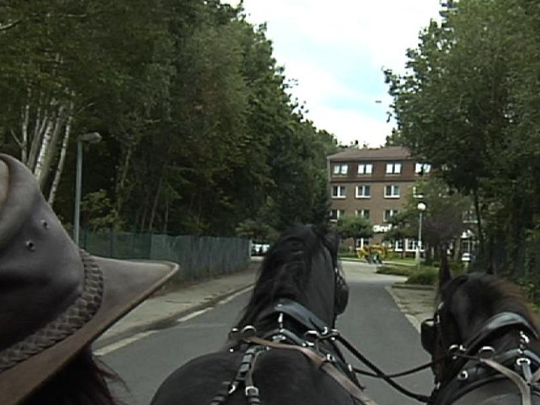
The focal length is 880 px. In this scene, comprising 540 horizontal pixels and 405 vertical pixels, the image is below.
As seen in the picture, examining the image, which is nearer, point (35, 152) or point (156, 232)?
point (35, 152)

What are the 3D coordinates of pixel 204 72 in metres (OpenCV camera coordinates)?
(-2.28, -4.58, 32.01)

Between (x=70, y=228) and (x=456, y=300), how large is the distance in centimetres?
2628

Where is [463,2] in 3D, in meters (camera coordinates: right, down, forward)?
(6.93, -7.18, 31.25)

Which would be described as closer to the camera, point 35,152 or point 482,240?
point 35,152

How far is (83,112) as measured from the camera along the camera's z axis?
22766 millimetres

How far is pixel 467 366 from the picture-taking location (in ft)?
13.0

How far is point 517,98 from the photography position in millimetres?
22902

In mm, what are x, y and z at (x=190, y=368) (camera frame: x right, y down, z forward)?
(-330, 702, 3768)

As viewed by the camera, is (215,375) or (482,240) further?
(482,240)

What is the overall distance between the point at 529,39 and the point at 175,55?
12.8 metres

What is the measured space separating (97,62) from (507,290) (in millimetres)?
15086

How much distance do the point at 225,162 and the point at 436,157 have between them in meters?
14.0

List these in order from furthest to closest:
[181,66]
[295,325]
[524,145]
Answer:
[181,66] > [524,145] > [295,325]

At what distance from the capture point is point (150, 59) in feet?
73.5

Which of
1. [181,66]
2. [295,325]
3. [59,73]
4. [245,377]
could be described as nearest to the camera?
[245,377]

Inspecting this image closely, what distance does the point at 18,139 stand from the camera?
26.3 m

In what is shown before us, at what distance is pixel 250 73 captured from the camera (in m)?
44.9

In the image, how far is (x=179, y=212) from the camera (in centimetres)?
4396

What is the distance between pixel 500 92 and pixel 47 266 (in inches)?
1063

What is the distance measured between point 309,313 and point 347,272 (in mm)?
54113

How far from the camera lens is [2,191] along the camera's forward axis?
1.50m

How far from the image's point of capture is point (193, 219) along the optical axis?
44.7m
